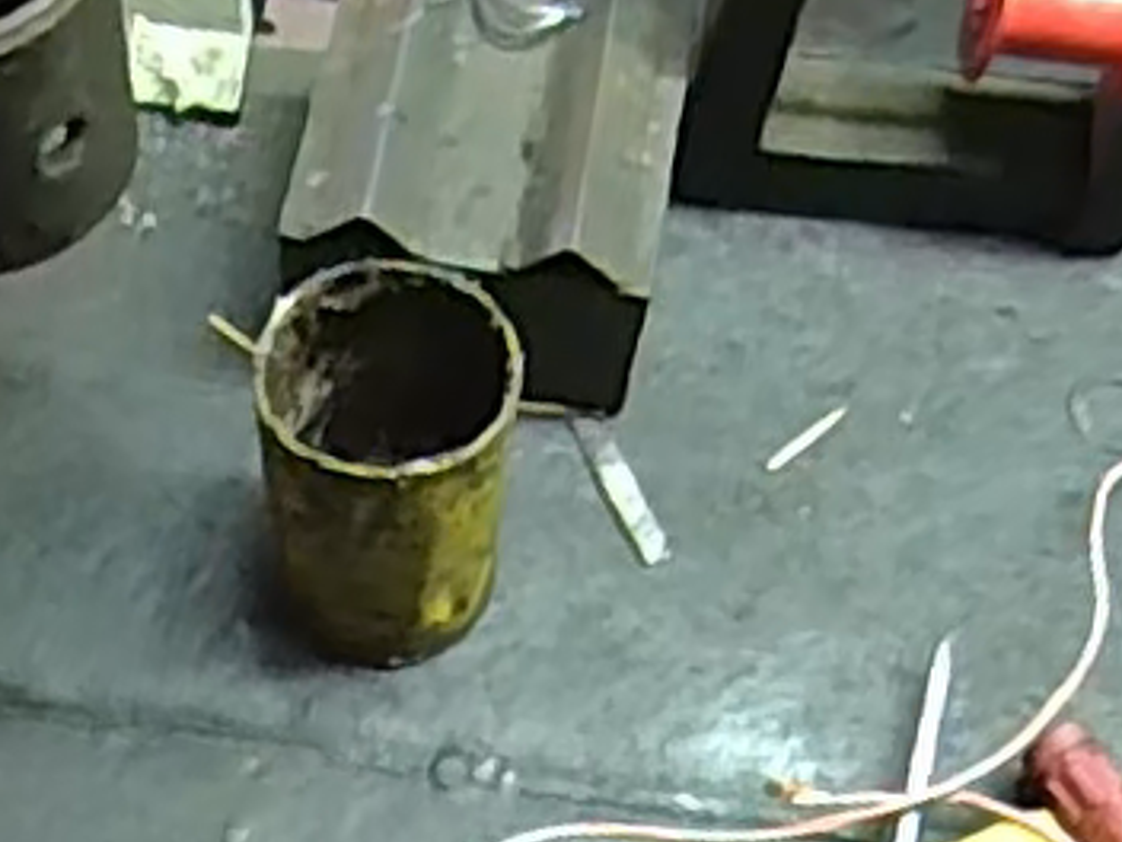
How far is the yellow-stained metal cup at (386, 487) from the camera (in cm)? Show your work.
Edge pixels: (386, 258), (386, 669)
Physical size ≈ 12.6 cm
Apparent size = 669 - 258 = 411 px
Focal length ≈ 1850 px
Distance from the camera = focal length * physical size / apparent size = 1850 * 12.6 / 411 = 56.7 cm
